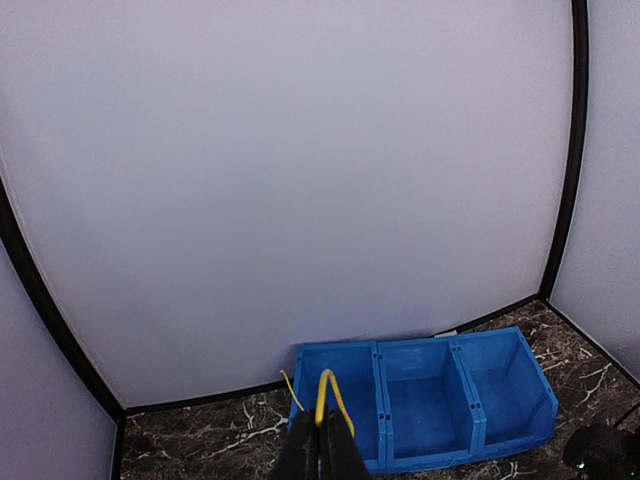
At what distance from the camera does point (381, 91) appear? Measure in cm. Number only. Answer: 51.3
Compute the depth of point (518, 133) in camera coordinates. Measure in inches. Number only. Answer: 24.2
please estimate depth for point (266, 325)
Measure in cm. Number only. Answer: 65.6
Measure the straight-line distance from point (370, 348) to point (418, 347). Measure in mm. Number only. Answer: 96
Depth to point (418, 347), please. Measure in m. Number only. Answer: 0.623
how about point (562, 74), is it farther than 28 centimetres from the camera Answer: yep
